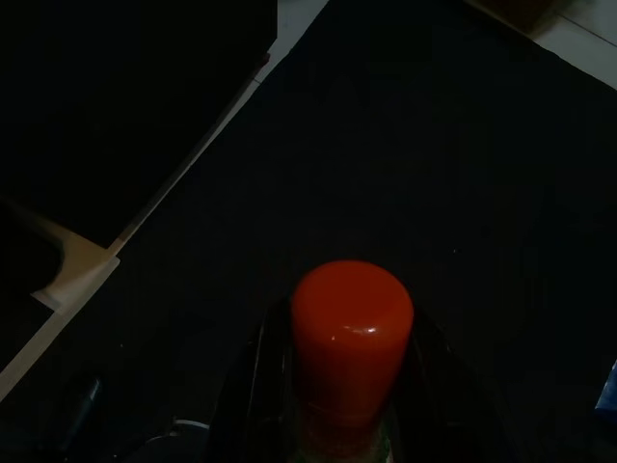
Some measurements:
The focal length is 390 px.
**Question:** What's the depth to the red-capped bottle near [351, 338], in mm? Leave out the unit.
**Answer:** 71

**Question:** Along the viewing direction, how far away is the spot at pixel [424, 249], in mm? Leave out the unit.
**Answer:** 645

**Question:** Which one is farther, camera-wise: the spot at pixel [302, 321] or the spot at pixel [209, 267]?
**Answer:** spot at pixel [209, 267]

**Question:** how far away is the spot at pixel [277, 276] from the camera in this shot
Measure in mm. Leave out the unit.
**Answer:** 614

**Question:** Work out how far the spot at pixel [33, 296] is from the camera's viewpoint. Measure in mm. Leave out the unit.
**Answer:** 571

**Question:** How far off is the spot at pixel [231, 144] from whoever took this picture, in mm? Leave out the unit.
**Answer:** 685

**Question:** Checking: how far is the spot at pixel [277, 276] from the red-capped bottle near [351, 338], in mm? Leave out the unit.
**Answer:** 549

